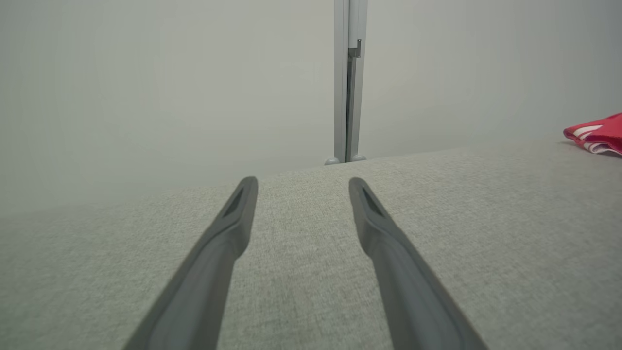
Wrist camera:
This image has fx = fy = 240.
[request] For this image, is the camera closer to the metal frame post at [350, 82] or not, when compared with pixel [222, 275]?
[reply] no
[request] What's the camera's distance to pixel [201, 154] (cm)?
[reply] 52.0 cm
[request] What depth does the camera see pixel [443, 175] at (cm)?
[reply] 23.7 cm
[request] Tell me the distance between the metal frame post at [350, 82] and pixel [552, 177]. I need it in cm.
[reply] 40.9 cm
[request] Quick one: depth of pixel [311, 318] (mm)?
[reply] 112 mm
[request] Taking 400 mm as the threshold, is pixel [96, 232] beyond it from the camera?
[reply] no
